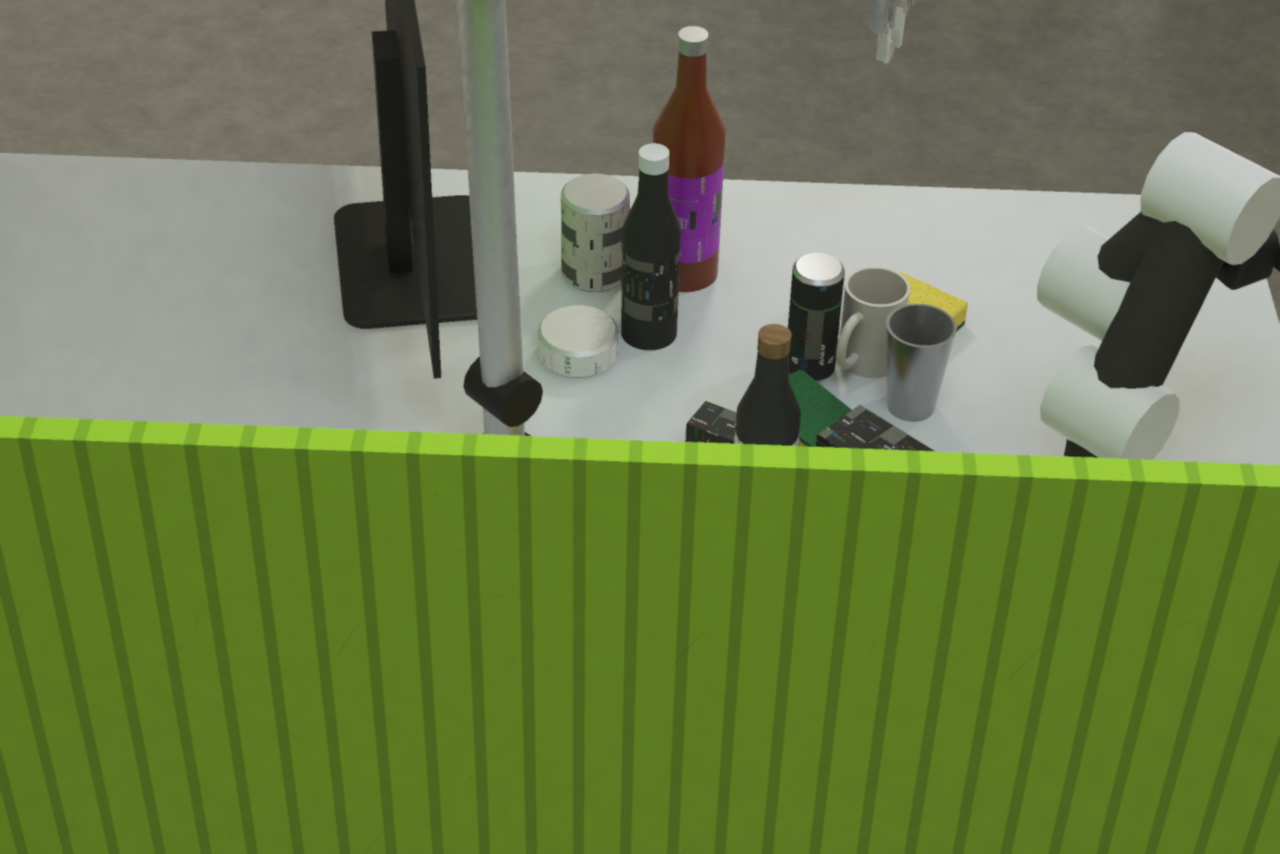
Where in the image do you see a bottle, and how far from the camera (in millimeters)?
(651, 258), 2275 millimeters

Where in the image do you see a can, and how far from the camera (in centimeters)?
[593,231], 236.9 centimeters

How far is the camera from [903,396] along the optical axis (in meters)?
2.255

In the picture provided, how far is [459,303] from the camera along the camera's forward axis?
2.393 m

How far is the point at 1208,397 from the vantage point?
7.598ft

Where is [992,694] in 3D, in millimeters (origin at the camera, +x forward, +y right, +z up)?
(1501, 237, -179)

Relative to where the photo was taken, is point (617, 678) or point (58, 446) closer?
point (58, 446)

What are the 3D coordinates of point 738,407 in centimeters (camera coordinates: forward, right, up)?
(207.1, 9.1, 1.8)

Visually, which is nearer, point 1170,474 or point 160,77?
point 1170,474

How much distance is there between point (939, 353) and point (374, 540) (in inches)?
36.41

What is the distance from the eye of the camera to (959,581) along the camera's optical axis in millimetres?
1431

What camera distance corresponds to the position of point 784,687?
1503mm

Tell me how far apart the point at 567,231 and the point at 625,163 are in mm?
1649

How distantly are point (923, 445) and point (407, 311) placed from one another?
0.589 metres

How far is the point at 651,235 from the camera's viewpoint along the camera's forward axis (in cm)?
226.0

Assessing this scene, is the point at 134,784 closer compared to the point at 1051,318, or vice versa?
the point at 134,784

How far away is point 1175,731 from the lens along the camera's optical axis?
1519 millimetres

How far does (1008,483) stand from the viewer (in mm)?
1374

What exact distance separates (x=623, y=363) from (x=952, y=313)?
1.156 feet
